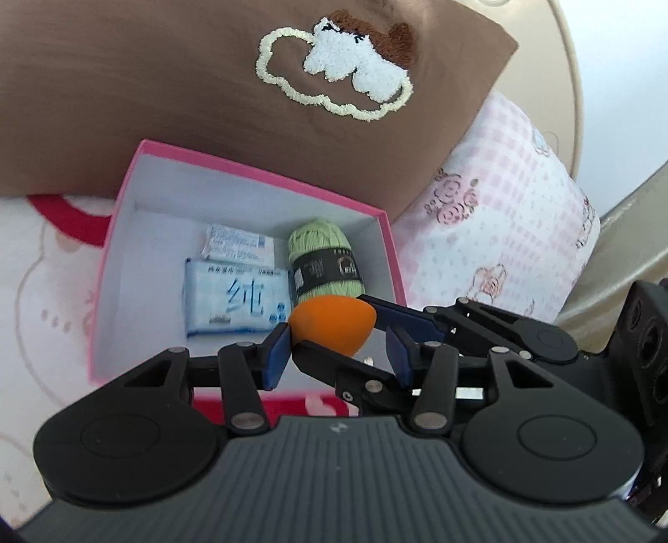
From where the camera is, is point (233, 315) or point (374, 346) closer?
point (233, 315)

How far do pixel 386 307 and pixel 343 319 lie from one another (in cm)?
3.4

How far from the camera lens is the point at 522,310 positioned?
567mm

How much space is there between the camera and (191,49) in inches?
8.04

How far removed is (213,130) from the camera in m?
0.255

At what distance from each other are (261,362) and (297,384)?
10.03 inches

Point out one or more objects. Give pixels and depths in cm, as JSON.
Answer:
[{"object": "orange egg-shaped sponge", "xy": [330, 324], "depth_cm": 15.4}, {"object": "pink checked pillow", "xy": [501, 209], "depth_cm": 41.9}, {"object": "small packet", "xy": [238, 247], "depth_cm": 33.8}, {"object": "blue wipes pack", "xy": [234, 305], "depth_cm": 30.9}, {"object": "brown pillow", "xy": [167, 84], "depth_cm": 21.3}, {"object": "open pink box", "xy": [251, 176], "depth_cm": 29.1}]

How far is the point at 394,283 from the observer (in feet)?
1.127

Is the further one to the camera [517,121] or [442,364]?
[517,121]

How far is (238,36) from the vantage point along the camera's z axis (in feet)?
0.701

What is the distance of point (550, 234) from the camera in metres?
0.497

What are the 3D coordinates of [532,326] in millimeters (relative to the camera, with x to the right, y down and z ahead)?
(119, 43, 161)

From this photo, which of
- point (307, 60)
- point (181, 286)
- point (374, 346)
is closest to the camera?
point (307, 60)

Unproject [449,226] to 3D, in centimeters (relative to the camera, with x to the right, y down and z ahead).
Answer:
(15.5, -4.3, 41.3)

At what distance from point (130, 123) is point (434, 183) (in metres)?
0.372

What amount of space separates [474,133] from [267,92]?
0.894 ft

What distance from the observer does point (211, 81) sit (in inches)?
8.95

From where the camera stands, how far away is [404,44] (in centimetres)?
25.1
